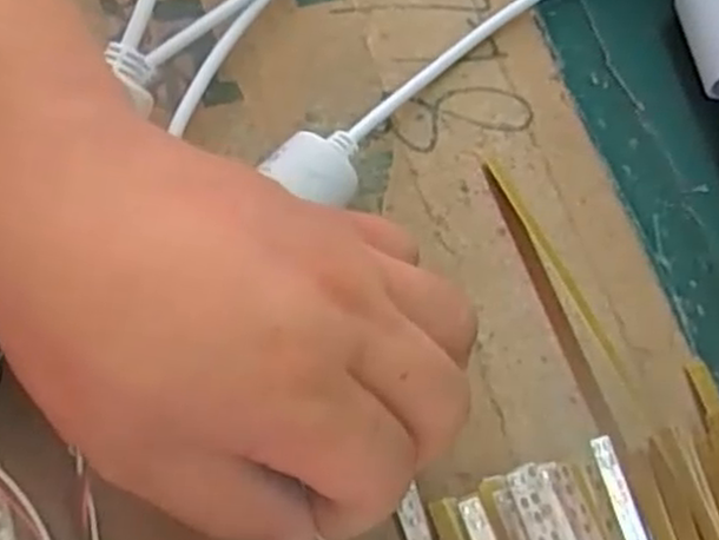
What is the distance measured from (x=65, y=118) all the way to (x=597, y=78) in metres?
0.20

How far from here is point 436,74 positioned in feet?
1.01

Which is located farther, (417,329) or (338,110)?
(338,110)

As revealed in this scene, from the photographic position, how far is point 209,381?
183 millimetres

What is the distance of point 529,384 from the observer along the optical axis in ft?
0.87

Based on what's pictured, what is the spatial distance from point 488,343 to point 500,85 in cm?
10.0

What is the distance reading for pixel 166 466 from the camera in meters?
0.20

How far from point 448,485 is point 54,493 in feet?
0.38

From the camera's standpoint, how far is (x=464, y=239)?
284 mm

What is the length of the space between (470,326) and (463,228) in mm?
60

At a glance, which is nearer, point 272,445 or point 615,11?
point 272,445

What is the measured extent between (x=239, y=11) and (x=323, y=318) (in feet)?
0.53

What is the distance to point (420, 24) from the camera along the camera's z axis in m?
0.32

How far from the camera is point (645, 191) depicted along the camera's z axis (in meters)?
0.30

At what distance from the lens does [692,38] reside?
0.995 ft

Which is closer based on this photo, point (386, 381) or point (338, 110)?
point (386, 381)

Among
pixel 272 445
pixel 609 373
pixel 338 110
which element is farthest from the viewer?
pixel 338 110

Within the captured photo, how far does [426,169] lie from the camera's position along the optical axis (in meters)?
0.29

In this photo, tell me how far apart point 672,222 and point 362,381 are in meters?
0.15

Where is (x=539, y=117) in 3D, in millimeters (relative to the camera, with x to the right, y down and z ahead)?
(65, -55, 303)

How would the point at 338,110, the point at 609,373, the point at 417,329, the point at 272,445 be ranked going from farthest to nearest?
the point at 338,110 → the point at 609,373 → the point at 417,329 → the point at 272,445

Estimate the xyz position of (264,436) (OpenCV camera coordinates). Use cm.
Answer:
(-2.1, 3.7, 19.0)

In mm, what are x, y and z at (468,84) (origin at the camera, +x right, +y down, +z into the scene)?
(40, -68, 308)
